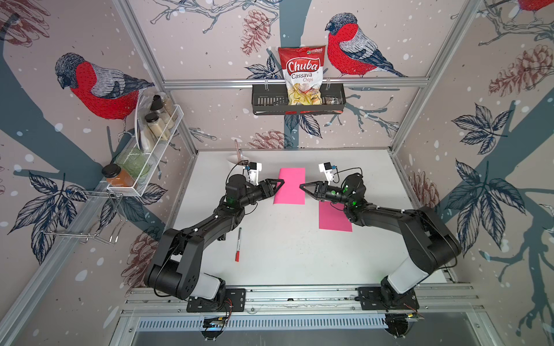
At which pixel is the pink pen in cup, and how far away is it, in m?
(239, 151), 1.055 m
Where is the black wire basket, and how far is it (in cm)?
(266, 97), 96.4 cm
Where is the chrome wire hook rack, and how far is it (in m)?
(123, 203), 0.755 m
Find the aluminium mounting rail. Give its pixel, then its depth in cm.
(144, 302), 75.9 cm
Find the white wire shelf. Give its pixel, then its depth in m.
(157, 117), 0.773 m
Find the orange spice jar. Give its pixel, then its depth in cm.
(115, 175), 59.9 cm
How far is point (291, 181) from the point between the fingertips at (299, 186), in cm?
3.9
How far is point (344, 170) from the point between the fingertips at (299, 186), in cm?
17.7
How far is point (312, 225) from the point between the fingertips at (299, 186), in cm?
23.5
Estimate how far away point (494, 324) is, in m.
0.700
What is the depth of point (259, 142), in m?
1.257
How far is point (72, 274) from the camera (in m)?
0.583
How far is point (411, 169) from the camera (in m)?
1.137
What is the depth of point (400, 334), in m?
0.685
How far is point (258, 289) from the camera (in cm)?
78.0
